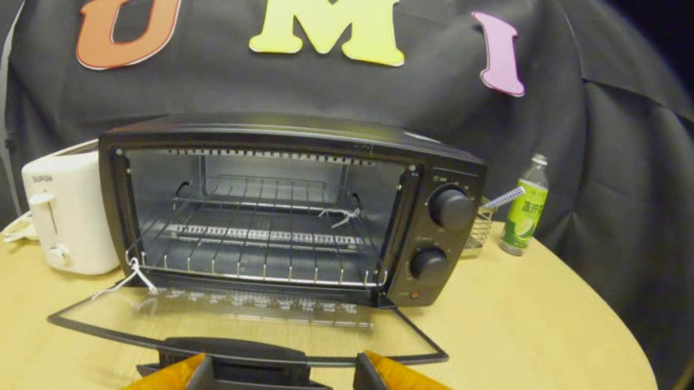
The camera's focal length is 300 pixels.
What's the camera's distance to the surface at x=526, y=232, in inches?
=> Maybe 19.0in.
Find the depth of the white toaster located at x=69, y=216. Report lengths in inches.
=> The white toaster located at x=69, y=216 sits about 8.3in away.
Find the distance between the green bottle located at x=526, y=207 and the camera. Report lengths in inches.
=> 18.8in.
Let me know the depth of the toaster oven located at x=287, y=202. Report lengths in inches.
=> Its depth is about 16.5in.
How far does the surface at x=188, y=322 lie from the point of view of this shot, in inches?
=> It's roughly 8.8in from the lens.
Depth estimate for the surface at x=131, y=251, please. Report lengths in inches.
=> It's 8.5in away.
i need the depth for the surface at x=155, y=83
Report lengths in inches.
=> 20.3in or so.
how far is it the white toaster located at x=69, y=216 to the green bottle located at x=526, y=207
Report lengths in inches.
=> The distance is about 25.7in.
